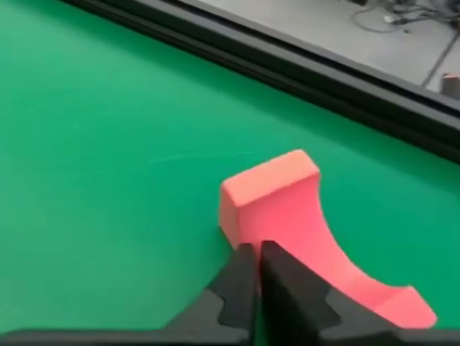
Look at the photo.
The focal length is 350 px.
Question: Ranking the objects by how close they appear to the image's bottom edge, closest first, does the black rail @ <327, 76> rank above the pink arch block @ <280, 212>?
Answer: No.

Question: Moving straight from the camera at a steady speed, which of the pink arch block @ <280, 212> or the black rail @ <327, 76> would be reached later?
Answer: The black rail.

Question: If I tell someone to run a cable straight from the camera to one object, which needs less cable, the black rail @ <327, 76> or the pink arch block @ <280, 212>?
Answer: The pink arch block.

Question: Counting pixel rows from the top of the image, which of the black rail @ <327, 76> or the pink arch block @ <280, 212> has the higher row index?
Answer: The pink arch block.

